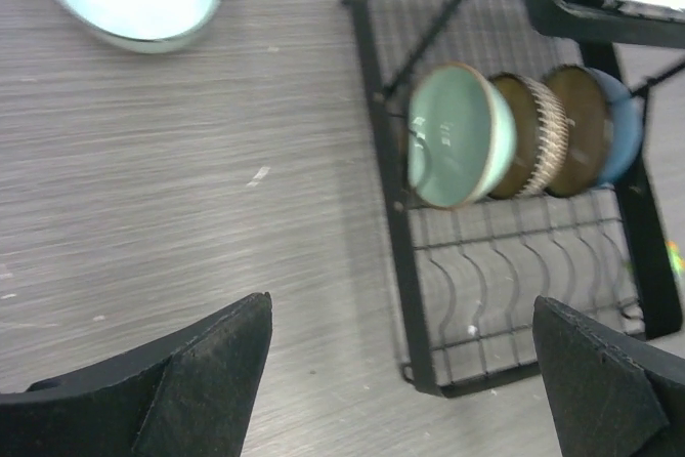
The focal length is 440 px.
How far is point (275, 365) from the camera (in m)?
0.36
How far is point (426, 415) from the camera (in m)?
0.39
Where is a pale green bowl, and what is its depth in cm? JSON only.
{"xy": [461, 120], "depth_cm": 38.0}
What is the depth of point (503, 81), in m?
0.38
